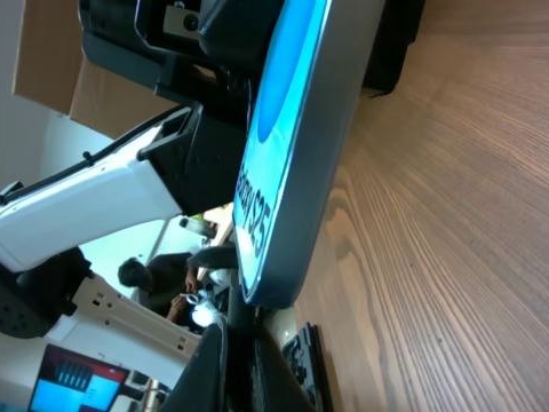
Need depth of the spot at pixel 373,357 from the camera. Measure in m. The camera is 0.458 metres from the spot at pixel 373,357.
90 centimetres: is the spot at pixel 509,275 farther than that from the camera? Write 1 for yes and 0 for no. 0
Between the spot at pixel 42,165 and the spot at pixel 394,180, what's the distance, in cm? ~265.6 centimetres
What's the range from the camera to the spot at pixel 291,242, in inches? Somewhere near 2.1 inches.
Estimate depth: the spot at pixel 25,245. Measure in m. Around 0.275 metres.
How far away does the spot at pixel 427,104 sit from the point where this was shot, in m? 0.581 metres.
